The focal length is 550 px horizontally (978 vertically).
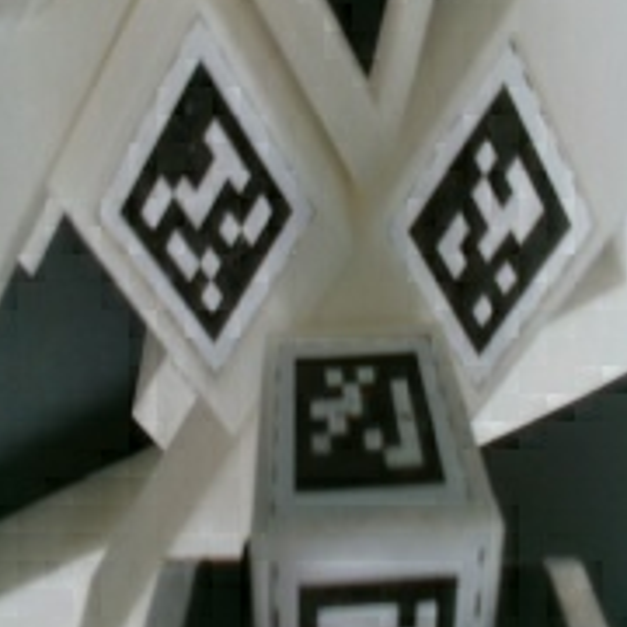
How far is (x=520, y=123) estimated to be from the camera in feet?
0.303

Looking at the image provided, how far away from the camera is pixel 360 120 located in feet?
0.322

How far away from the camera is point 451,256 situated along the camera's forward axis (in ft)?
0.321

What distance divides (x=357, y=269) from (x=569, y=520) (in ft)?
0.579

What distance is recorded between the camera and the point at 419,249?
0.318ft

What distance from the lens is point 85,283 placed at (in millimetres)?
198

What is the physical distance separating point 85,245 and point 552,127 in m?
0.158

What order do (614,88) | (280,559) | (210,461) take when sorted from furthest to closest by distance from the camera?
(210,461) → (614,88) → (280,559)

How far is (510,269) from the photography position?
0.099m

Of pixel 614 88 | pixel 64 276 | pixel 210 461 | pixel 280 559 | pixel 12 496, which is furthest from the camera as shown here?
pixel 12 496

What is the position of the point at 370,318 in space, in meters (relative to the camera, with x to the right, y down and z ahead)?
(0.010, 0.001, 0.095)

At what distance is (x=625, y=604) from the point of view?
0.245 meters

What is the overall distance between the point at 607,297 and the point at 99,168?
0.482 ft

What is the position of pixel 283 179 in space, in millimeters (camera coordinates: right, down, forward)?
(-5, -13, 93)

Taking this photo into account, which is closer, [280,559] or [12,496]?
[280,559]

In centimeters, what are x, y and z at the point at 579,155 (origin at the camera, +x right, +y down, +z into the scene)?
(4.6, -1.5, 9.4)

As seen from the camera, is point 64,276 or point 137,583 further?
point 64,276

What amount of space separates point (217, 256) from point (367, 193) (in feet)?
0.090

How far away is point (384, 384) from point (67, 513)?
6.58 inches

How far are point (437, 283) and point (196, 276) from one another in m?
0.043

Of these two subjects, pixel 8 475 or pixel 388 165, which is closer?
pixel 388 165

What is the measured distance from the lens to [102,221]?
0.093m

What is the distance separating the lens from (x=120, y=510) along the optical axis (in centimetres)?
19.5
